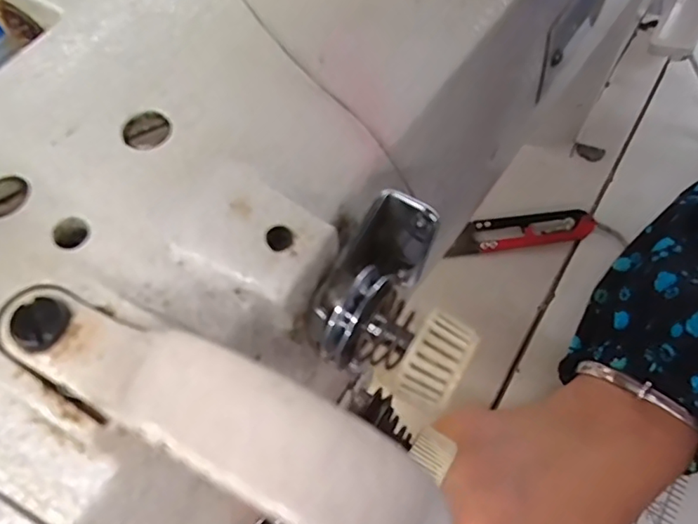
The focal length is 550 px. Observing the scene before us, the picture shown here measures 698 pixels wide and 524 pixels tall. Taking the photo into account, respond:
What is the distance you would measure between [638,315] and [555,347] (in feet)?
0.190

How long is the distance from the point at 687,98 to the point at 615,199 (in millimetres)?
103

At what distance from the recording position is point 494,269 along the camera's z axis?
1.052 ft

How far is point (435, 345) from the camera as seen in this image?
0.258ft

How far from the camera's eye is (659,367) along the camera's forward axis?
0.236 metres

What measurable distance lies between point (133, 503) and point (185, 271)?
33 mm

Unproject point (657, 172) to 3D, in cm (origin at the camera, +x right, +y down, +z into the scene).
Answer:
(19.9, -5.8, 35.3)

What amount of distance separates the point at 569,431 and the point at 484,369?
7.0 cm

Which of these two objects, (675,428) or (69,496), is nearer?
(69,496)

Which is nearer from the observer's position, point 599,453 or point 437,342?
point 437,342

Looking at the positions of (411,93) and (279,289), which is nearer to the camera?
(279,289)

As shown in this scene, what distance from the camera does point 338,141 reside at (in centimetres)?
9.3

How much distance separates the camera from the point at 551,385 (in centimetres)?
27.8

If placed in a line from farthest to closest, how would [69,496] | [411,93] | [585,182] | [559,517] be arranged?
[585,182], [559,517], [411,93], [69,496]

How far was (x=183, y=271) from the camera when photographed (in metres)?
0.080

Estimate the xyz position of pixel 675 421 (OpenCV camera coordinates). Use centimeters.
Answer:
(13.4, 6.5, 22.5)

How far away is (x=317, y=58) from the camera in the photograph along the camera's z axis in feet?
0.316

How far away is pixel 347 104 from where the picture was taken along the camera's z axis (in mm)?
95

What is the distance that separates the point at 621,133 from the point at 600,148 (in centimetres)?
2.1

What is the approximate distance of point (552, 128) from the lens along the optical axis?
0.349 metres

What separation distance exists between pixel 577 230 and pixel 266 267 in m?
0.292

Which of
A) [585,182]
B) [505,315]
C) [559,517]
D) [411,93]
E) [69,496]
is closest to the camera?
[69,496]

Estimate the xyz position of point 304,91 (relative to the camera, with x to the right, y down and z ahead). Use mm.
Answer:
(-8, -29, 93)
